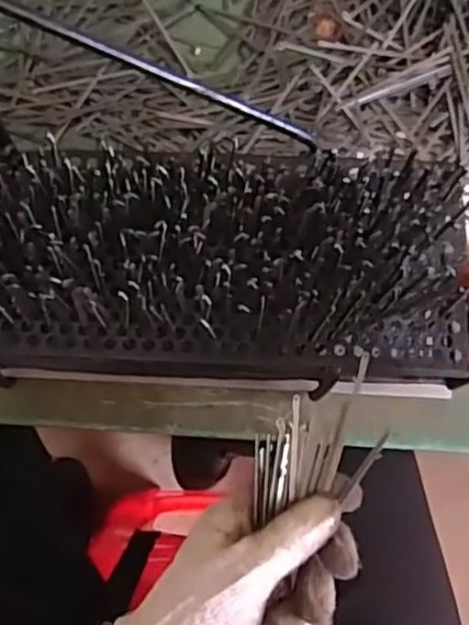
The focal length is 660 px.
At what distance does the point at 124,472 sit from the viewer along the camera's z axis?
1.072 meters

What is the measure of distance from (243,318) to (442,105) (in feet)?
0.905

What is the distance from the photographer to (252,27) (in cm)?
56.9

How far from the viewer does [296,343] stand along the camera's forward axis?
0.406m

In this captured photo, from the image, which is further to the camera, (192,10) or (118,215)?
(192,10)

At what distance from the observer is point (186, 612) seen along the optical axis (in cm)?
32.0

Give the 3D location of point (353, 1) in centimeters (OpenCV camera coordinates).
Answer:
(10.6, -27.7, 56.7)

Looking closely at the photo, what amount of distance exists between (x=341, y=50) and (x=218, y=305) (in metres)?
0.279

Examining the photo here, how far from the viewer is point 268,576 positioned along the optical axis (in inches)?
12.95

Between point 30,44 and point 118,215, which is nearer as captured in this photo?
point 118,215

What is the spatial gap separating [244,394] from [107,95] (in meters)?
0.274

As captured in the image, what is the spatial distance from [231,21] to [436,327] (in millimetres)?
337

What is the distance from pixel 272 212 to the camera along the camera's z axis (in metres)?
0.386

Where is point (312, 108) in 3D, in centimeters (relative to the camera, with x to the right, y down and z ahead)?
(6.5, -17.0, 53.6)

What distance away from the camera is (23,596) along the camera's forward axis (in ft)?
2.265

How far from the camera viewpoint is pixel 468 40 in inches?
20.99

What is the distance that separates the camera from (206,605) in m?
0.318

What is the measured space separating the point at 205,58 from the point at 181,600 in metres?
0.430

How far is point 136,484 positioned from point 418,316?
772mm

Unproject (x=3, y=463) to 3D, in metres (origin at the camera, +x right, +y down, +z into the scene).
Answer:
(-0.237, 0.153, 0.682)
